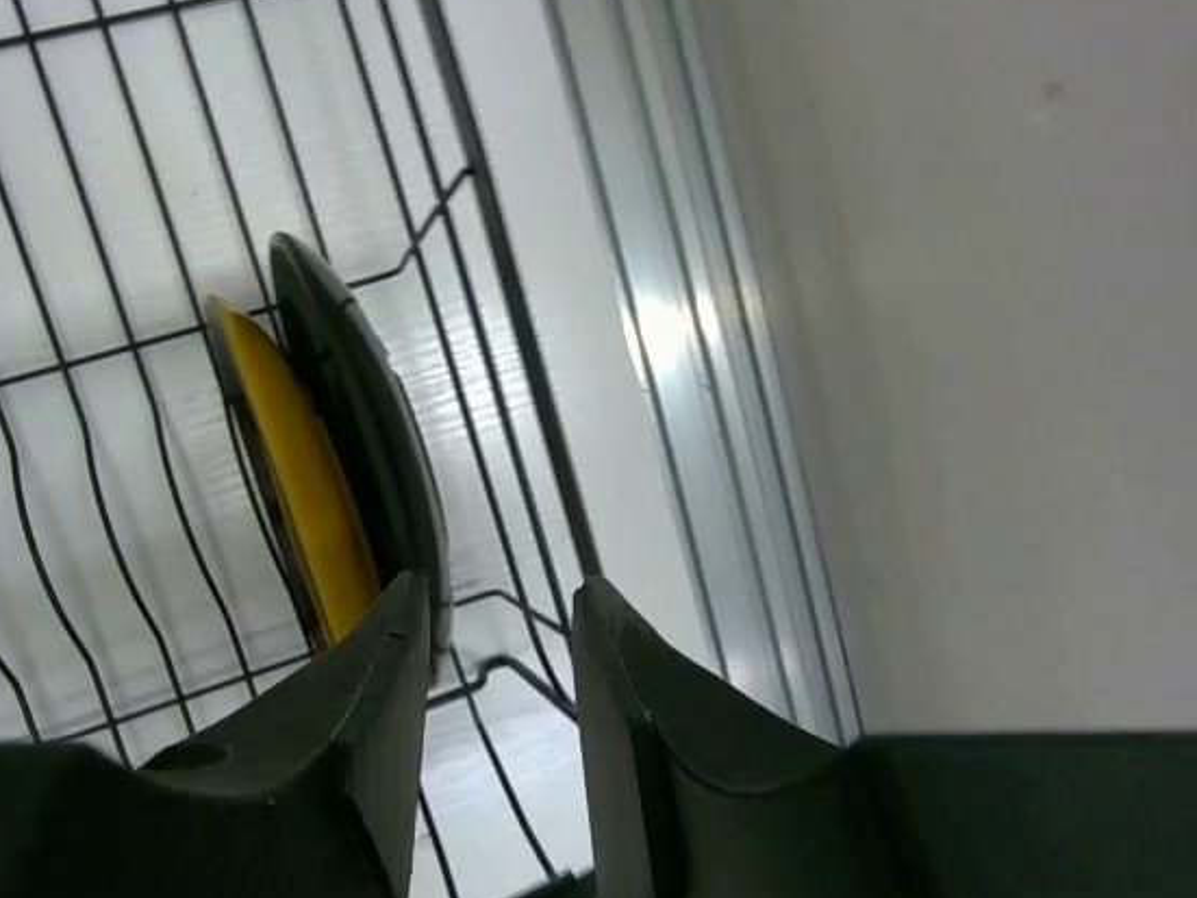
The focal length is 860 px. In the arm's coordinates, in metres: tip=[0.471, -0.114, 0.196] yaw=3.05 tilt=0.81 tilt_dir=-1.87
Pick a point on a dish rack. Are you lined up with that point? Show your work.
Dish rack: at (70, 131)
Going straight down, the gripper lands at: (447, 537)
Offset right in the picture ~ -0.120 m
Offset up in the picture ~ 0.136 m
Picture right, in the arm's axes = (cos(yaw), sin(yaw)) = (cos(3.05), sin(3.05)) = (-0.996, 0.091)
Picture up, in the arm's axes = (-sin(yaw), cos(yaw)) = (-0.091, -0.996)
Move = offset right * picture right + offset up * picture up = -0.120 * (-0.996, 0.091) + 0.136 * (-0.091, -0.996) = (0.107, -0.146) m
New position = tip + move = (0.471, -0.114) + (0.107, -0.146) = (0.578, -0.260) m
Distance to move = sqrt(0.107**2 + (-0.146)**2) = 0.181 m
Lined up (within 0.02 m)? 0.181 >= 0.02, so no
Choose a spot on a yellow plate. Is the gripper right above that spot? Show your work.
Yellow plate: at (331, 549)
Going straight down, the gripper lands at: (447, 537)
Offset right in the picture ~ -0.028 m
Offset up in the picture ~ -0.002 m
Picture right, in the arm's axes = (cos(yaw), sin(yaw)) = (cos(3.05), sin(3.05)) = (-0.996, 0.091)
Picture up, in the arm's axes = (-sin(yaw), cos(yaw)) = (-0.091, -0.996)
Move = offset right * picture right + offset up * picture up = -0.028 * (-0.996, 0.091) + (-0.002) * (-0.091, -0.996) = (0.028, -0.001) m
New position = tip + move = (0.471, -0.114) + (0.028, -0.001) = (0.499, -0.115) m
Distance to move = sqrt(0.028**2 + (-0.001)**2) = 0.028 m
Lined up (within 0.02 m)? 0.028 >= 0.02, so no
